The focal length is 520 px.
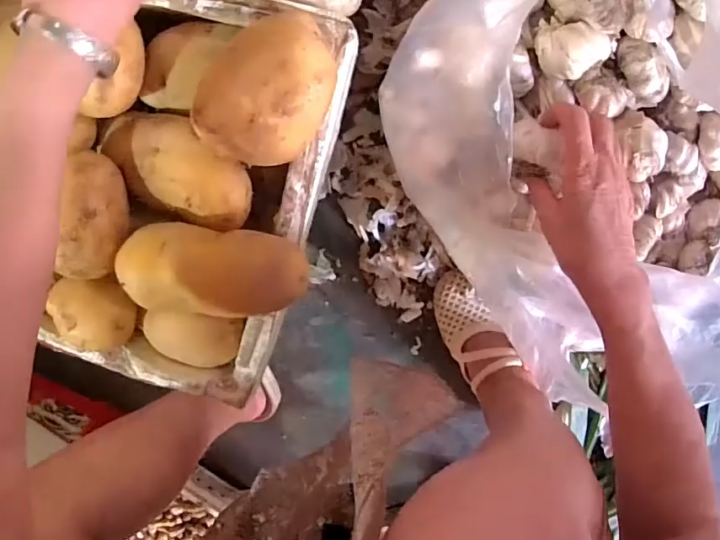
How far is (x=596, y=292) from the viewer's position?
0.353 metres

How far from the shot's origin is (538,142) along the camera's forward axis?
396 millimetres

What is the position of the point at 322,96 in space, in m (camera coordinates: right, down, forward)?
(-0.019, -0.100, 0.287)

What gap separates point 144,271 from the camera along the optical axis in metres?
0.328

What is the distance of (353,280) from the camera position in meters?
0.636

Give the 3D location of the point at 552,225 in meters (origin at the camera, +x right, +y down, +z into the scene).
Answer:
(0.152, -0.032, 0.385)

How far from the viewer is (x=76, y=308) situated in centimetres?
36.5

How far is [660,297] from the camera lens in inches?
16.37

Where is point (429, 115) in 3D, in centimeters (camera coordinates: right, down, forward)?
(5.9, -12.0, 39.8)

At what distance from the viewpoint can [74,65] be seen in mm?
188

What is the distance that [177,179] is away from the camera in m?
0.340

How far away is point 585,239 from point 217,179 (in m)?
0.270

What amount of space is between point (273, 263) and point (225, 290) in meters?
0.035

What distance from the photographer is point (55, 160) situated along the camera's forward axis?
7.68 inches
